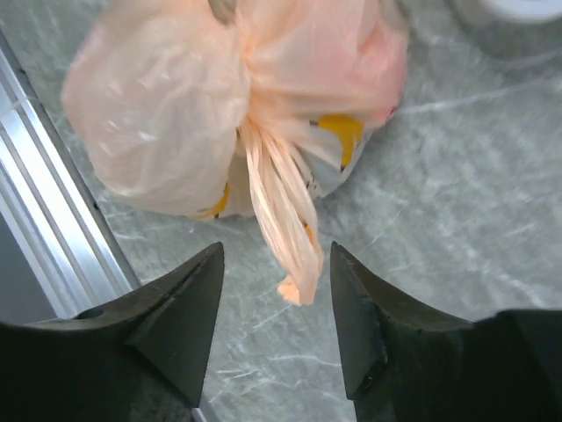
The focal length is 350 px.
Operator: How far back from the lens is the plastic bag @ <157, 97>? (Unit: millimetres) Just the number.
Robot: 187
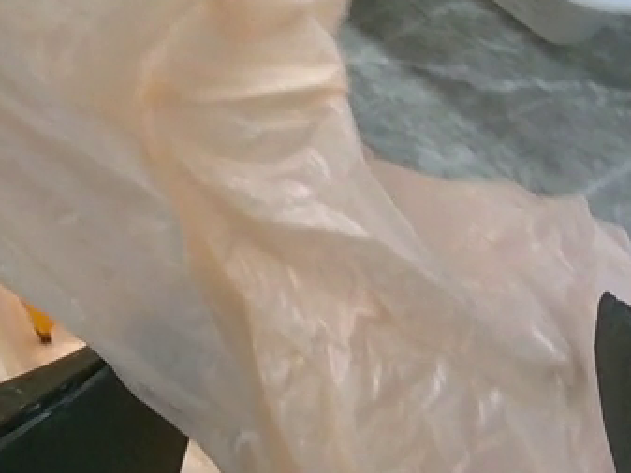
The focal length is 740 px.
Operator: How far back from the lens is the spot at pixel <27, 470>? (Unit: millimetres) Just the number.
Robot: 91
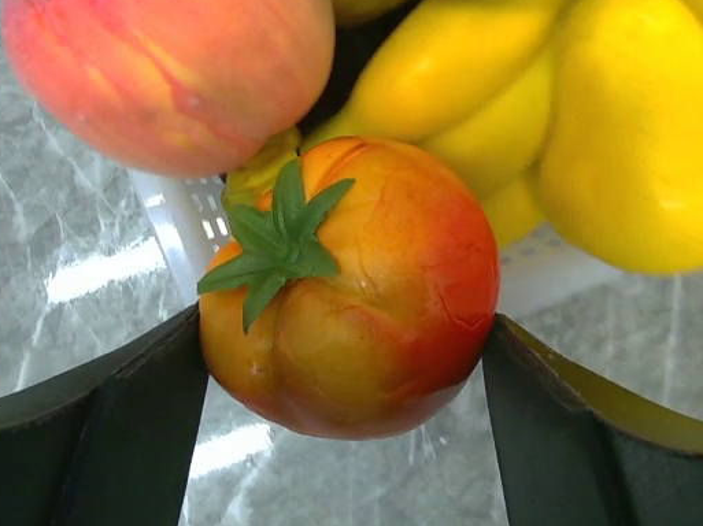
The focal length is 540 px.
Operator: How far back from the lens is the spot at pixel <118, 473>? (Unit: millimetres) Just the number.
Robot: 92
